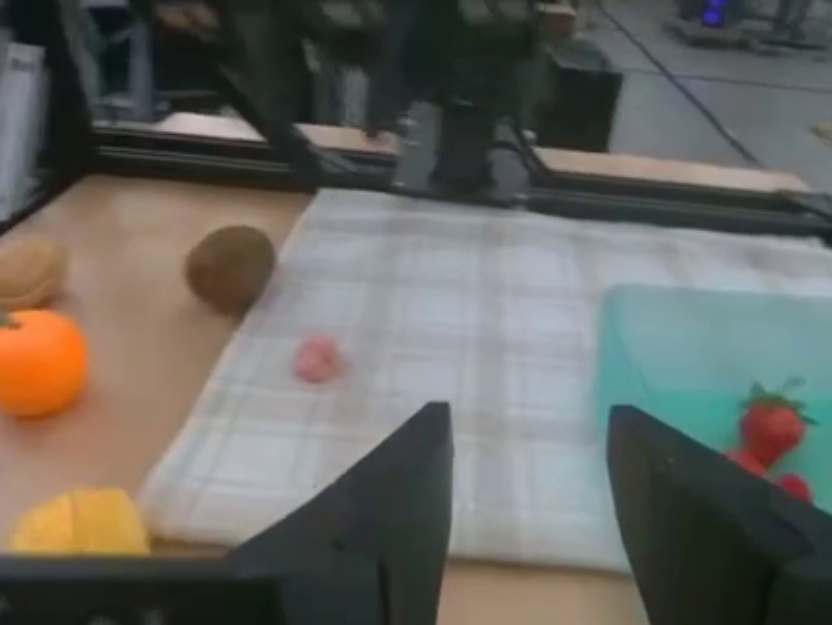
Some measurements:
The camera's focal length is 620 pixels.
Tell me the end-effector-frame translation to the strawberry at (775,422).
Right by 15.5 cm, down by 10.2 cm, forward by 19.8 cm

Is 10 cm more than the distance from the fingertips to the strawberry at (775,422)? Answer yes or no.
No

